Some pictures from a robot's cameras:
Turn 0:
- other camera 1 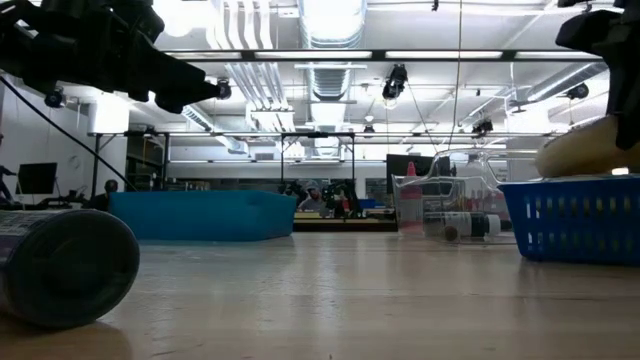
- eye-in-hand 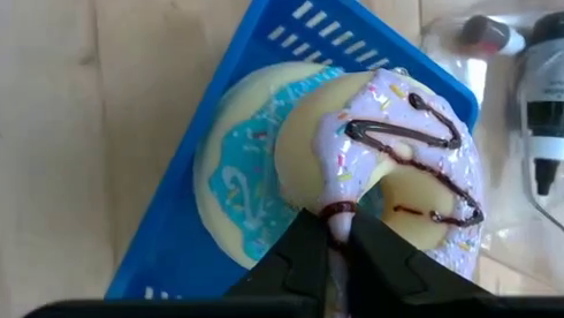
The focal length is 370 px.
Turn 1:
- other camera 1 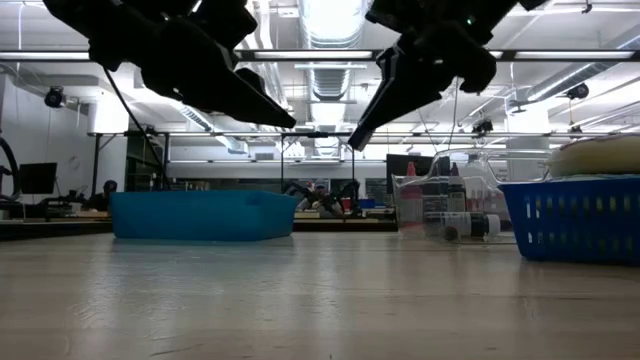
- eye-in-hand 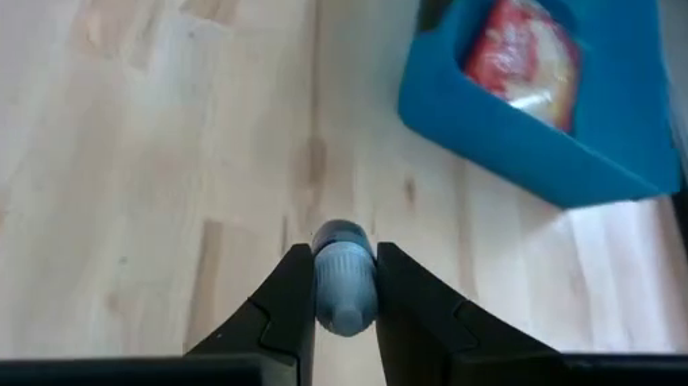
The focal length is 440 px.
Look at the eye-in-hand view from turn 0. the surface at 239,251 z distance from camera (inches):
4.8
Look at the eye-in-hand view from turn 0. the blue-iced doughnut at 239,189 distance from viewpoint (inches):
4.8
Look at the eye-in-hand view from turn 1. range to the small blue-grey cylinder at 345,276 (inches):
3.6
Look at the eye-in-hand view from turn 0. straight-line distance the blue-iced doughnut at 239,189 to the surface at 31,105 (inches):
3.9
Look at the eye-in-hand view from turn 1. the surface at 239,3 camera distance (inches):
11.1
